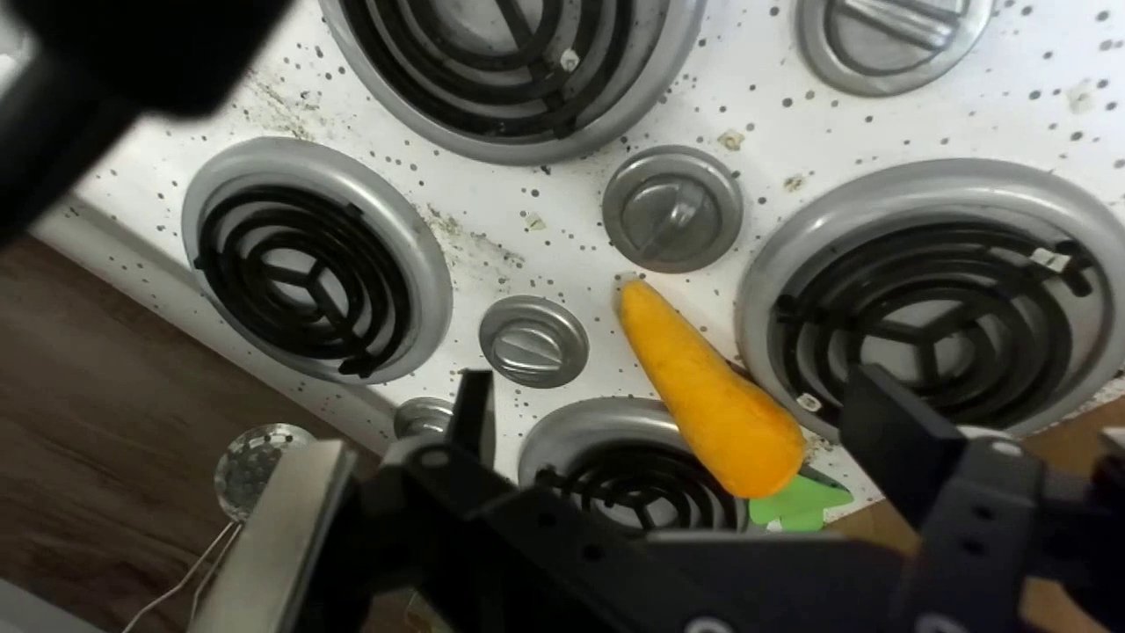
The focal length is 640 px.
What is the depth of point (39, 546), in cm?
28.0
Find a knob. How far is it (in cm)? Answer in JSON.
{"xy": [672, 209], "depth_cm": 23.7}
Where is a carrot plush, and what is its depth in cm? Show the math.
Pixel: (713, 396)
Endpoints: (619, 313), (788, 483)
Apparent size = sqrt((788 - 619)**2 + (483 - 313)**2) = 240 px
True size ~ 10.1 cm
Depth = focal length * true size / apparent size = 640 * 10.1 / 240 = 26.9 cm
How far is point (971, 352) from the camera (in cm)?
25.0
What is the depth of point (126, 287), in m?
0.350
